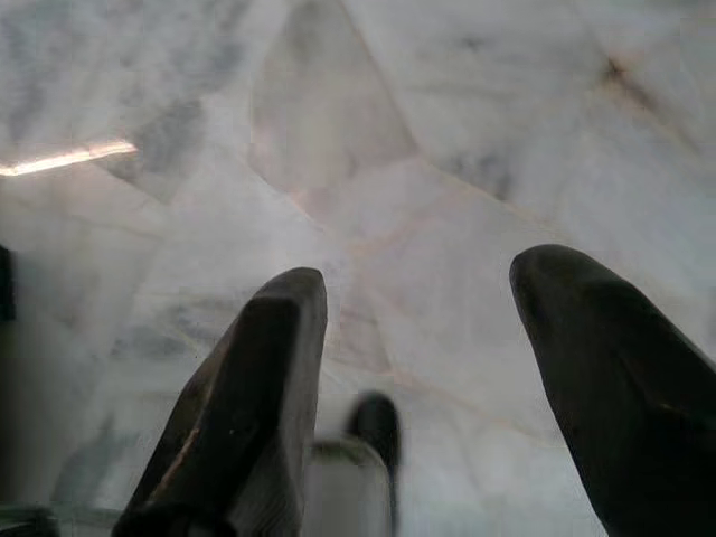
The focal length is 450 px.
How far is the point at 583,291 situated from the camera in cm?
7.6

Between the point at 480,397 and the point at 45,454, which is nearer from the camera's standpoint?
the point at 480,397

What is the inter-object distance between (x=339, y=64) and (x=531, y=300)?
2.404 feet

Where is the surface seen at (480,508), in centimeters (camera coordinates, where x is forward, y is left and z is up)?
(58.6, -15.3, -31.7)

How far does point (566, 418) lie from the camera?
8.1 cm

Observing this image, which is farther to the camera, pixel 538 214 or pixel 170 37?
pixel 170 37

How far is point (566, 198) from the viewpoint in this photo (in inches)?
25.66

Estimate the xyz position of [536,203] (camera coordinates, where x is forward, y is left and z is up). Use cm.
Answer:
(65.6, -25.2, 8.7)

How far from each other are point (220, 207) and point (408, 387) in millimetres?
402

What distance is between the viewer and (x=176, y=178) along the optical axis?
0.758m

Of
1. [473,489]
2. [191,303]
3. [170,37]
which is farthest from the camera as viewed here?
[170,37]

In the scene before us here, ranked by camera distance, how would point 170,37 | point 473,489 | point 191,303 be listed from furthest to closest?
point 170,37, point 191,303, point 473,489

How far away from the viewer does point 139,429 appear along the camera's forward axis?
0.709 m

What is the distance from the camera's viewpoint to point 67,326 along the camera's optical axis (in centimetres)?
78.7

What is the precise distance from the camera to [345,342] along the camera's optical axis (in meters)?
0.650

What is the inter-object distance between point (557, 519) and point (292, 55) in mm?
789

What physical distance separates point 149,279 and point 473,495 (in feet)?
1.917

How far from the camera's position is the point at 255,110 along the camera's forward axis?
2.464 ft

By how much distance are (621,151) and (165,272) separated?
0.719 metres

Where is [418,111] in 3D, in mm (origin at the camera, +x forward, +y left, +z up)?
(706, -88, 237)

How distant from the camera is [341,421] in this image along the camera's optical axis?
63.0 centimetres

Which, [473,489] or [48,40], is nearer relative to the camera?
[473,489]

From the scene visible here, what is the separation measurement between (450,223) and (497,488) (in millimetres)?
362
